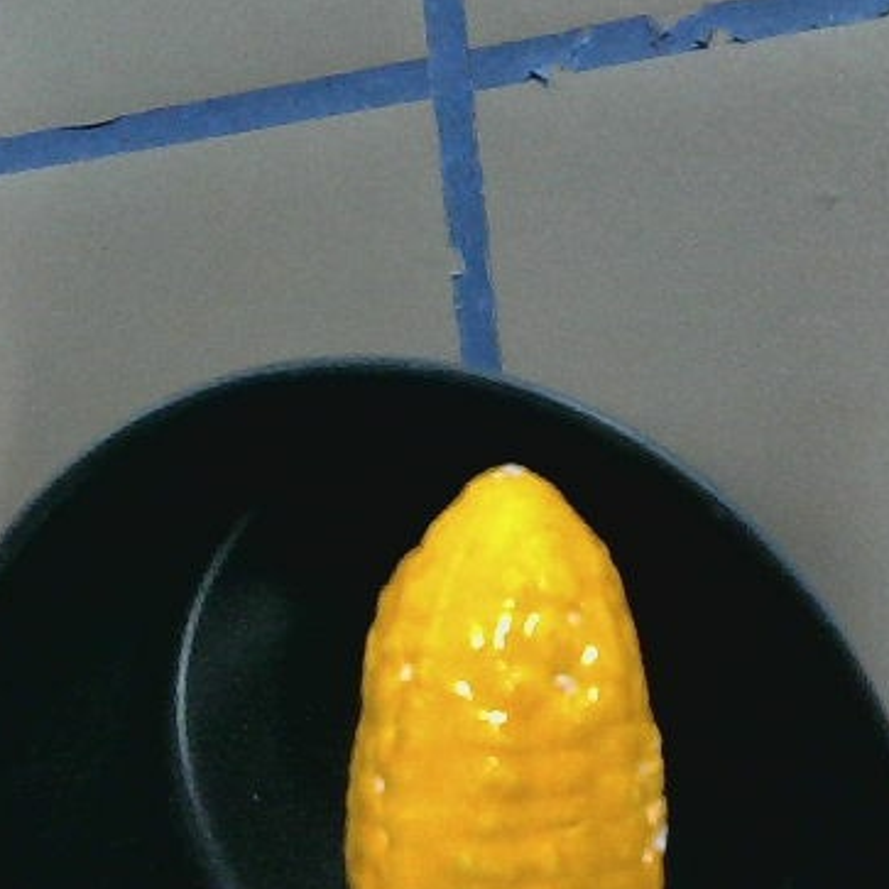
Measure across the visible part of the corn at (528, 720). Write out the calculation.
Physical span ≈ 4.5 cm
Edges: (358, 720), (655, 720)
Span in the image = 655 - 358 = 297 px
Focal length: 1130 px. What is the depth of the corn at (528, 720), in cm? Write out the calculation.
Distance = focal length × physical span / span in the image = 1130 × 4.5 / 297 = 17.1 cm
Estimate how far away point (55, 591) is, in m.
0.232
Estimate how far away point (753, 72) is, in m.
0.254
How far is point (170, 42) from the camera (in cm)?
29.3
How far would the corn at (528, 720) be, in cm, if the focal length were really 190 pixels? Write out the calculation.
Distance = focal length × physical span / span in the image = 190 × 4.5 / 297 = 2.9 cm
